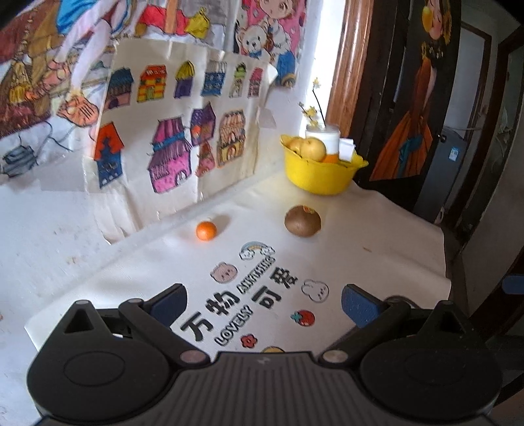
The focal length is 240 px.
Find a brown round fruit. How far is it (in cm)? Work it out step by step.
Position in the image: (302, 220)
Opposite edges: (284, 221), (321, 221)
Span in pixels = 321 - 284 = 37 px
Real span ≈ 6.6 cm
Distance from the camera = focal length × real span / span in pixels = 240 × 6.6 / 37 = 42.8 cm
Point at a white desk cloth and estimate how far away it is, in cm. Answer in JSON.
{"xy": [377, 236], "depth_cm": 46.9}
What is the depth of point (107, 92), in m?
0.19
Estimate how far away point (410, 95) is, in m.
0.77
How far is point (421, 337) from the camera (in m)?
0.06
